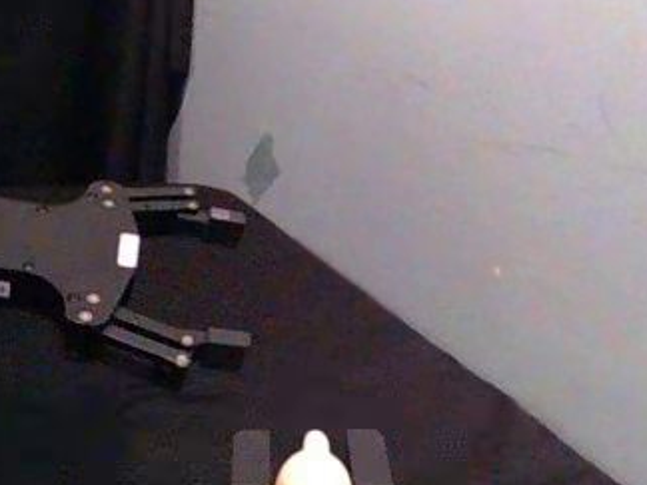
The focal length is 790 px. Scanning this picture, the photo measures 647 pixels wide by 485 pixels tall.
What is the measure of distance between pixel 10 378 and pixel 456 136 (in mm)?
344

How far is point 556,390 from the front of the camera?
517mm

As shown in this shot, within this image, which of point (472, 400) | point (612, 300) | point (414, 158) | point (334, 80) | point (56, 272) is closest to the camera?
point (56, 272)

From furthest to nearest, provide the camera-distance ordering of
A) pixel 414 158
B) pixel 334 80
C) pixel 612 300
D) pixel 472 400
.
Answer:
pixel 334 80 > pixel 414 158 > pixel 472 400 > pixel 612 300

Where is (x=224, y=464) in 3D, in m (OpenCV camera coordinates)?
(-0.054, 0.121, 0.432)

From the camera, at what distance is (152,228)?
1.226 ft

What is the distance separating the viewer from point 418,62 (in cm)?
60.2

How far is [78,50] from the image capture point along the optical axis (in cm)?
92.8

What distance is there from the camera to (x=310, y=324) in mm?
598

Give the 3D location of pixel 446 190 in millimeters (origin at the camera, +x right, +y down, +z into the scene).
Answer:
(90, -39, 588)

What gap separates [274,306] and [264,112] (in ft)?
0.846

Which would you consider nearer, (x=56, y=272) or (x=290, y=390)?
(x=56, y=272)

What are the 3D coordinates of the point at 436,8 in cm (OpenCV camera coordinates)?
(8.3, -17.3, 58.0)

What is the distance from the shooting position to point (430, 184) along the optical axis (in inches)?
23.70

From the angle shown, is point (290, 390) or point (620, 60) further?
point (290, 390)

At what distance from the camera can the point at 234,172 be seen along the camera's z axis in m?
0.865

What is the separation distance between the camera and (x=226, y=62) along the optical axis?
865mm

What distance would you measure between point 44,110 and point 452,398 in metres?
0.644

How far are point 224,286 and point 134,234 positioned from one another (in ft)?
0.990

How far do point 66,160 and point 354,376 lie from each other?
0.585 m

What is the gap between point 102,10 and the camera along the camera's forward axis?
3.008 ft

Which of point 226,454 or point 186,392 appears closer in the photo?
point 226,454

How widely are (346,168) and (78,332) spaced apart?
412 millimetres
